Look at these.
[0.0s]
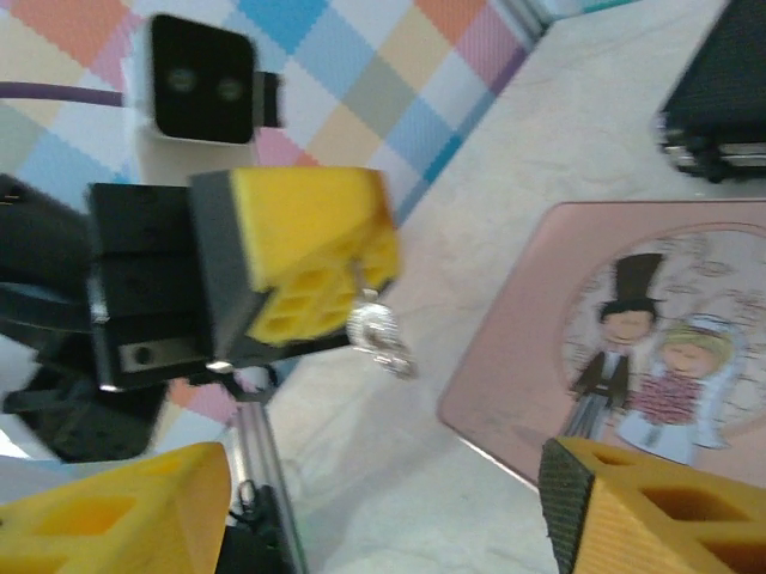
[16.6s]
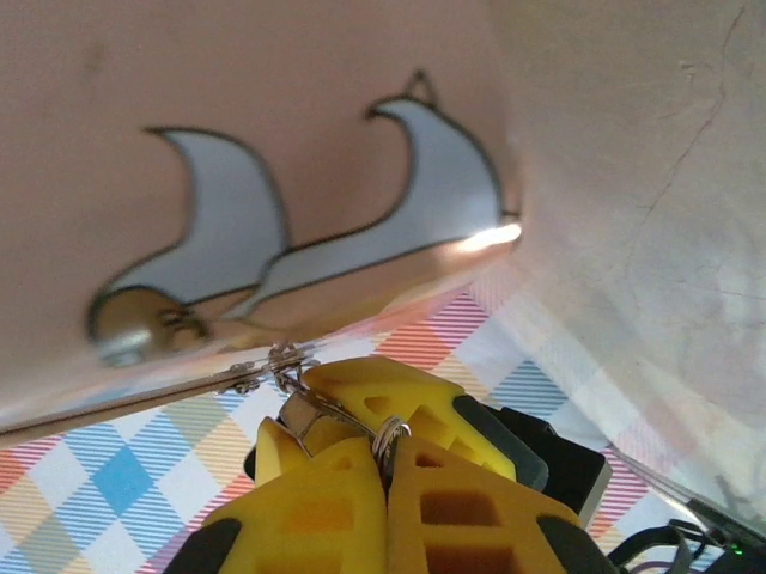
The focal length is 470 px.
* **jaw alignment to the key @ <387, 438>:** 0.0 centimeters right, then 0.9 centimeters up
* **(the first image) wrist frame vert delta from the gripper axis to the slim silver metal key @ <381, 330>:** 0.8 centimeters up
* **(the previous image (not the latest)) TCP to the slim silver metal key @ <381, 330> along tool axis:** 3.9 centimeters
